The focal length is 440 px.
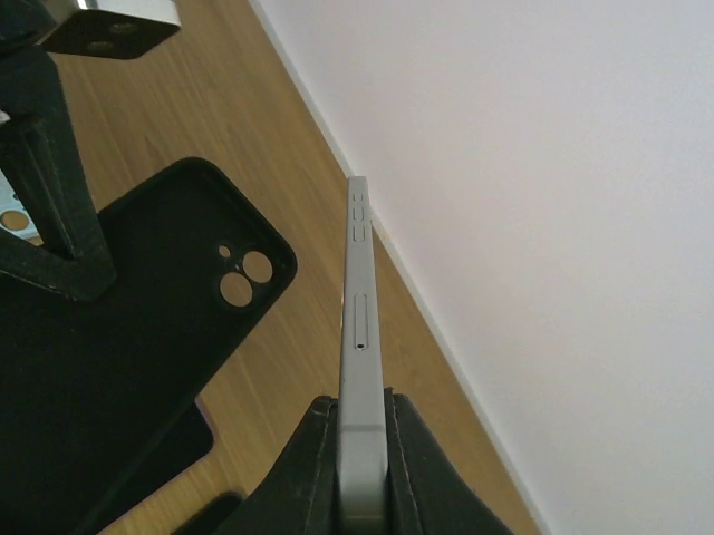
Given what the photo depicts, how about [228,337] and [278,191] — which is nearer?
[228,337]

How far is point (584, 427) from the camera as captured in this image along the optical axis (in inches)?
18.94

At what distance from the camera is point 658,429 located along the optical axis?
17.00 inches

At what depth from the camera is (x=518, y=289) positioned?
47.7cm

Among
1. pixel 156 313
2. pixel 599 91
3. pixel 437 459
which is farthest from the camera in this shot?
pixel 599 91

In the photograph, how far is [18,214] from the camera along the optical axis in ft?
0.979

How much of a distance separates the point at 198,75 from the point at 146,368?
385 millimetres

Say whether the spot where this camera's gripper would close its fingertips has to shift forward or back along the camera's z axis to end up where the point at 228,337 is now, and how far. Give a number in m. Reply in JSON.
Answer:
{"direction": "forward", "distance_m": 0.092}

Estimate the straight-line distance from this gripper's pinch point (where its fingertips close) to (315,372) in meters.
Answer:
0.321

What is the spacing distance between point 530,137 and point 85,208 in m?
0.388

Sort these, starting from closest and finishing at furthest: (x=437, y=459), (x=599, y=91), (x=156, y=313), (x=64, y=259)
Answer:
(x=437, y=459) < (x=64, y=259) < (x=156, y=313) < (x=599, y=91)

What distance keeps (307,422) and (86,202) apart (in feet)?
0.405

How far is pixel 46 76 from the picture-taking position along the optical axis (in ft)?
0.434

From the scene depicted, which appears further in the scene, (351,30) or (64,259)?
(351,30)

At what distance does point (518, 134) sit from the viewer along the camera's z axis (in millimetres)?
425

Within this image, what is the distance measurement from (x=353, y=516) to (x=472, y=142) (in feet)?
1.445

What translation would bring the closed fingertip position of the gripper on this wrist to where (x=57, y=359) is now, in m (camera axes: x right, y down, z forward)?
(-0.099, -0.003, 0.046)

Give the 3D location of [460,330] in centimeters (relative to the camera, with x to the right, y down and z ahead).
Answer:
(12.6, 7.6, 54.2)

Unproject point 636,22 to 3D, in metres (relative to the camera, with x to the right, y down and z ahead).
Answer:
(0.219, -0.195, 0.341)

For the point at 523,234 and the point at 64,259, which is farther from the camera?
the point at 523,234

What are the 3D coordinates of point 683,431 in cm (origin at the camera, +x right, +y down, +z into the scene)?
(31.4, 15.8, 41.8)

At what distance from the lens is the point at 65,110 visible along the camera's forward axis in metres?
0.139

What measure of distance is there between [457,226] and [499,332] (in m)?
0.133

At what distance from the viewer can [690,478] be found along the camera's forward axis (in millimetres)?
429

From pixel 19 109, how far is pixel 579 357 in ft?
1.609

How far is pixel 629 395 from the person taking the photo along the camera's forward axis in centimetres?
43.9

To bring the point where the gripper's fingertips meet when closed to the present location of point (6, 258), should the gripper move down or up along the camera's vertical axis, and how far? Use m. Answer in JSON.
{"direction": "up", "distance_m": 0.036}
